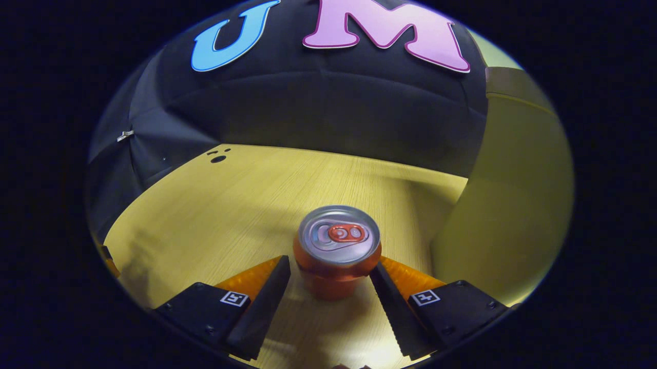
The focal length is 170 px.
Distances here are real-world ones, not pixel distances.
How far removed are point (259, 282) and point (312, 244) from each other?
0.051 meters

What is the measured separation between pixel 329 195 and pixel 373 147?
213 mm

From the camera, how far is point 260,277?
0.096 m

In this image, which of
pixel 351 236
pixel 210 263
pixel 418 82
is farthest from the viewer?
pixel 418 82

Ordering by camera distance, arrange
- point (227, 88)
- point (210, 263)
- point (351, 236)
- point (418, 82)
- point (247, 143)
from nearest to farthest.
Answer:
point (351, 236) < point (210, 263) < point (418, 82) < point (227, 88) < point (247, 143)

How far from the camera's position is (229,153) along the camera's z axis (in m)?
0.481

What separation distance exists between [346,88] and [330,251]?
357 millimetres

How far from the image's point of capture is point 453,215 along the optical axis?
0.544ft

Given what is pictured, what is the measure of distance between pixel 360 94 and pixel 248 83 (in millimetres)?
289

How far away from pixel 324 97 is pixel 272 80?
14.4 cm

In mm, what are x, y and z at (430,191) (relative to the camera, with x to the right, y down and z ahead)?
(243, 4, 338)

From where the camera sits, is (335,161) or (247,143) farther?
(247,143)

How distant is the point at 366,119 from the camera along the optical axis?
34.9 cm

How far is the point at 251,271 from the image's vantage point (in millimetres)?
102

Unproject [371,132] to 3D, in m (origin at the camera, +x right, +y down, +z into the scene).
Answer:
(0.108, -0.161, 0.378)

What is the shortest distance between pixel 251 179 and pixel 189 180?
0.208m

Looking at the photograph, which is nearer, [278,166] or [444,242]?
[444,242]

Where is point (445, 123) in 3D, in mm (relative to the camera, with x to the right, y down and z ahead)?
(274, -176, 283)

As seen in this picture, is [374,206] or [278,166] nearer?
[374,206]

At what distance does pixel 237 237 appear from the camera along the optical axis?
0.211 metres

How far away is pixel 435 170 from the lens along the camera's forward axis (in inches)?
16.62

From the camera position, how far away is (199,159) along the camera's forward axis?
17.95 inches

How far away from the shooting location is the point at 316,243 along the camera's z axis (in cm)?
9.6
